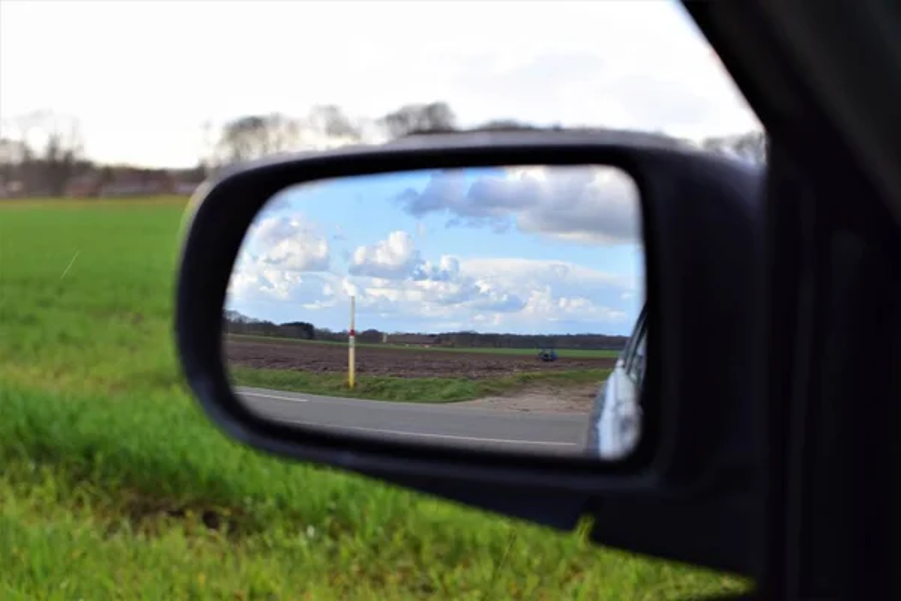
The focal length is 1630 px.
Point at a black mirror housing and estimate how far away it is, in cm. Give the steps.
Position in the image: (676, 317)
Opposite edges: (180, 268), (757, 385)
Apparent span = √((757 − 180)² + (385 − 268)²) = 589 px
Physical span ≈ 23.0 cm
Distance = focal length × physical span / apparent span = 1630 × 23.0 / 589 = 63.7 cm
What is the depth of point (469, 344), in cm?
74.5
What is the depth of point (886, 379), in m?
0.613
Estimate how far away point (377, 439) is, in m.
0.744
